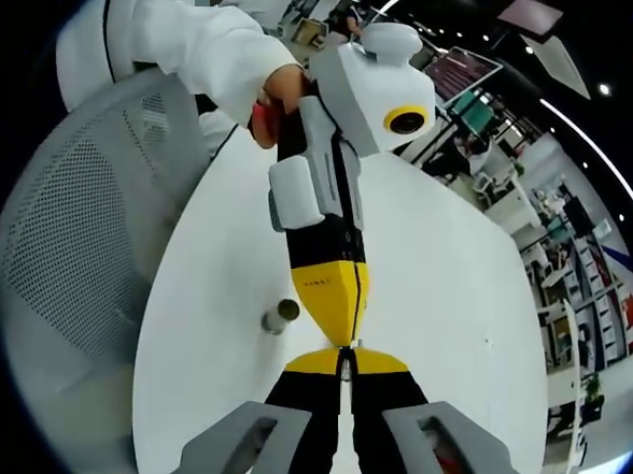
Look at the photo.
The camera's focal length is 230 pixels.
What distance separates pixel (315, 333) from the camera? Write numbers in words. Nine inches
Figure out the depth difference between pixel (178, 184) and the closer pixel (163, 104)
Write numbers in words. Three inches
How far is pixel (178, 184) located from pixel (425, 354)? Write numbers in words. Seventeen inches
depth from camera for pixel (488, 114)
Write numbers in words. Forty-six inches
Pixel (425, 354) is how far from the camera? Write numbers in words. Eleven inches
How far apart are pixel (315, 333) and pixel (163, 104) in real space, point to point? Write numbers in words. Thirteen inches
